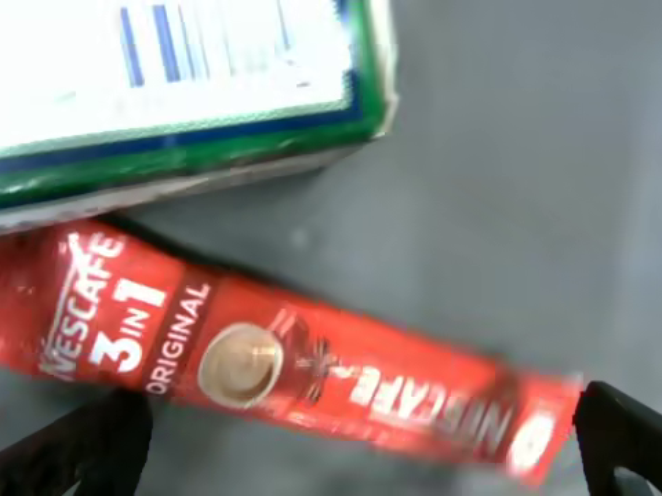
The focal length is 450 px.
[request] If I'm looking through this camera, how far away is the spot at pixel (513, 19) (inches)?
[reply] The spot at pixel (513, 19) sits about 3.8 in away.
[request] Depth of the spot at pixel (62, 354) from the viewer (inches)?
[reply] 3.3 in.
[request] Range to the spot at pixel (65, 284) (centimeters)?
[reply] About 8.1 cm from the camera.
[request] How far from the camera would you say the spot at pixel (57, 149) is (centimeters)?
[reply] About 5.5 cm from the camera.
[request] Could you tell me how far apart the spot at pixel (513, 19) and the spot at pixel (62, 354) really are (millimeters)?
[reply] It's about 114 mm.
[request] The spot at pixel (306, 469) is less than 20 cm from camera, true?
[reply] Yes
